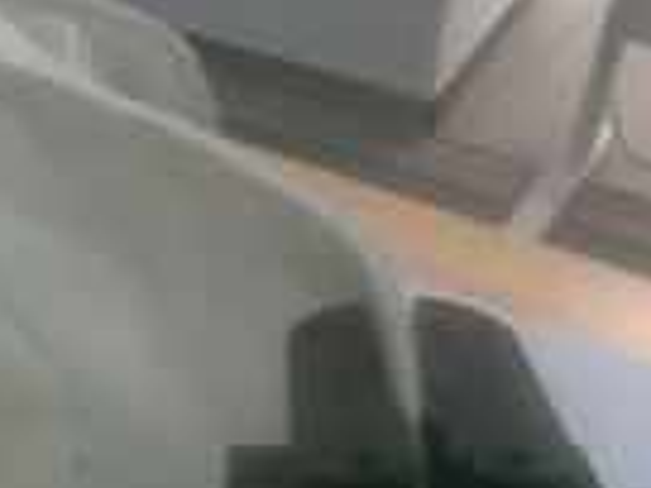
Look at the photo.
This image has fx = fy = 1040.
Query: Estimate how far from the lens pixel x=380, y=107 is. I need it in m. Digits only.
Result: 1.96
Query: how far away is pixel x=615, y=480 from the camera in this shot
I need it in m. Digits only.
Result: 0.43
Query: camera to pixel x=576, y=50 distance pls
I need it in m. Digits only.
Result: 2.32
